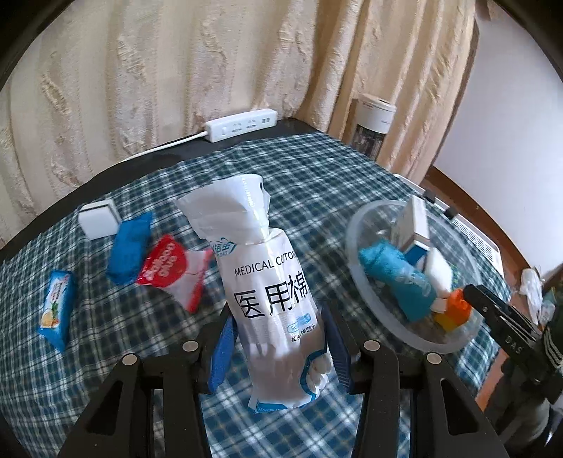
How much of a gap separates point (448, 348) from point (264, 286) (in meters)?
0.208

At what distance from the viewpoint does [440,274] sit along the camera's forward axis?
0.677 feet

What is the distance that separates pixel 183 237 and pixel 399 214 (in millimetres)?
297

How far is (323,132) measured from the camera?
553mm

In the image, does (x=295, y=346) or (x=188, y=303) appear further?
(x=188, y=303)

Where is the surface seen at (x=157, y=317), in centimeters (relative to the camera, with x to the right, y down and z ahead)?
(-12.7, 7.1, 18.5)

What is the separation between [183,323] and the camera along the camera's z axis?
0.613 feet

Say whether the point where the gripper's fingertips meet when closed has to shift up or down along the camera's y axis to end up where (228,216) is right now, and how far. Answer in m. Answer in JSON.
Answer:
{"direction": "up", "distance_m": 0.048}

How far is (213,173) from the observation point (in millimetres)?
338

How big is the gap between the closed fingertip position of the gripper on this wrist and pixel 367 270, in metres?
0.114

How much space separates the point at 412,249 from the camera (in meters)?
0.202

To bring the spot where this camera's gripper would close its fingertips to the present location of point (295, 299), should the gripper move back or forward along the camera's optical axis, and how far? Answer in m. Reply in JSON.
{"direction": "back", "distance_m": 0.031}

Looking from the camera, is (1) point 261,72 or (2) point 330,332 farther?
(1) point 261,72

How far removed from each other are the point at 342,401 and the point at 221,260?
0.168 metres

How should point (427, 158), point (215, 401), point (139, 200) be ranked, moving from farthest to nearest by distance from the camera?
point (427, 158), point (139, 200), point (215, 401)

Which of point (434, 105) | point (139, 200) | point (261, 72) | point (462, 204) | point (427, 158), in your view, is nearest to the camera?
point (139, 200)

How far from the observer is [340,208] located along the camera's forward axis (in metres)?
0.312

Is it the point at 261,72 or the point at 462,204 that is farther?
the point at 462,204

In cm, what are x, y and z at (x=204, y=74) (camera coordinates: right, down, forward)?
(-15.8, -35.1, 31.4)

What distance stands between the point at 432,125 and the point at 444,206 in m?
0.665

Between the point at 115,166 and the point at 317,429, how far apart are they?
0.537m

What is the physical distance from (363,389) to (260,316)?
54mm

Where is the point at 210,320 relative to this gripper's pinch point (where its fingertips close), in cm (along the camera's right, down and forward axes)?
(-7.0, 3.6, 6.2)

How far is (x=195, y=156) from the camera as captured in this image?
37.5cm

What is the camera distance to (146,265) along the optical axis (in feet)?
0.646

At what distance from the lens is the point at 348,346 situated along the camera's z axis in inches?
3.09

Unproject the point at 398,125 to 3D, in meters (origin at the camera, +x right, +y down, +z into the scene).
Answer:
(0.497, -0.524, 0.727)
